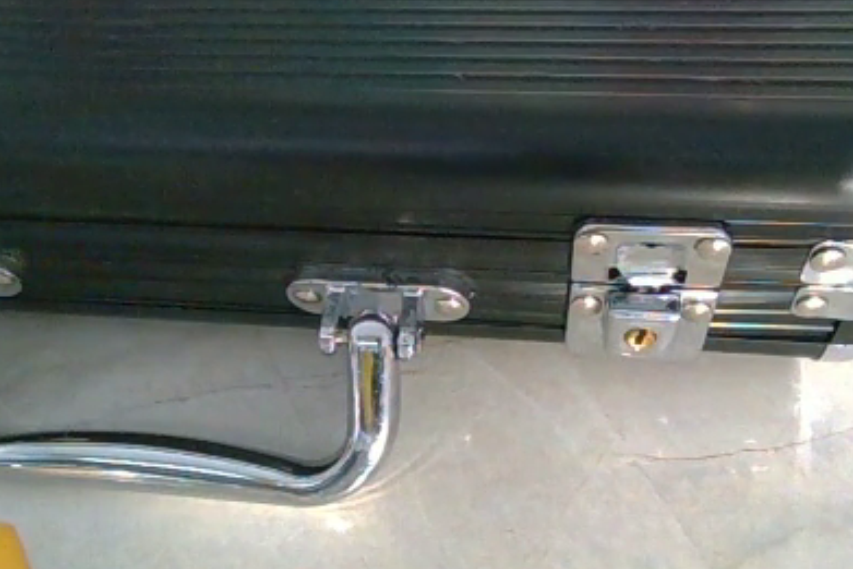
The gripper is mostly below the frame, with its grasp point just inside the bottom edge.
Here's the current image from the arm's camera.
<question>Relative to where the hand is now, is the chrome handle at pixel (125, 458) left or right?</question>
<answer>left</answer>
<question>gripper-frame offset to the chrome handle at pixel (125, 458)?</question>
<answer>6.5 cm left; 4.2 cm down; 6.6 cm forward</answer>
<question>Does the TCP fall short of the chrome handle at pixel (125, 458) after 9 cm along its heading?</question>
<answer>nope</answer>
